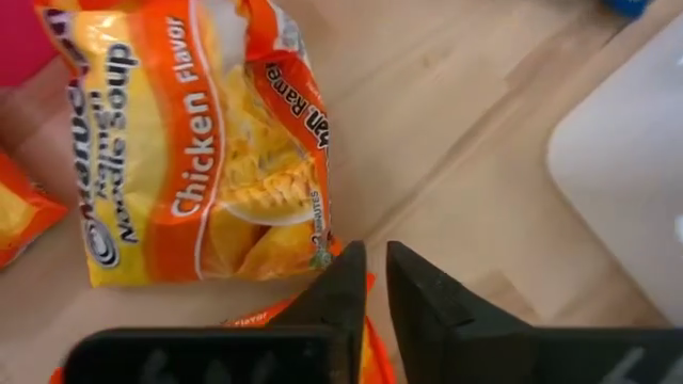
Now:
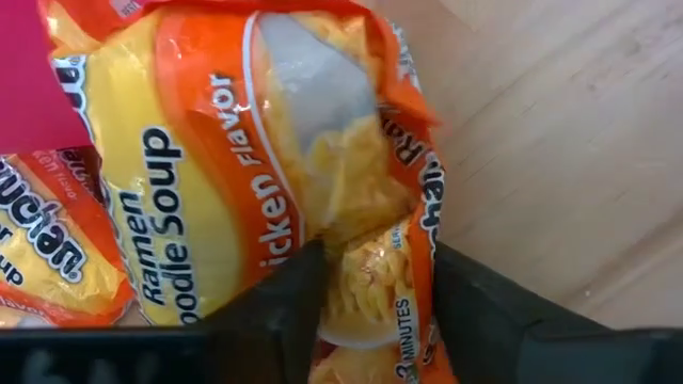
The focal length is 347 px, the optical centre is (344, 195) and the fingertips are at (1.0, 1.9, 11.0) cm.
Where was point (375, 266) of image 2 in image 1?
[293, 171]
